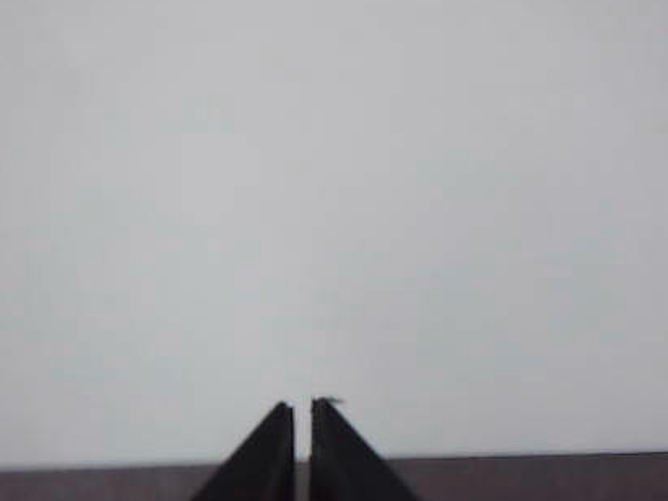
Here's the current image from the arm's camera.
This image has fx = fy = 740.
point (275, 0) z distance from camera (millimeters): 719
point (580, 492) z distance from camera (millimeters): 692
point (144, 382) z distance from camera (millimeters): 836
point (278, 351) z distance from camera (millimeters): 797
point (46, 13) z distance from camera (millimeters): 762
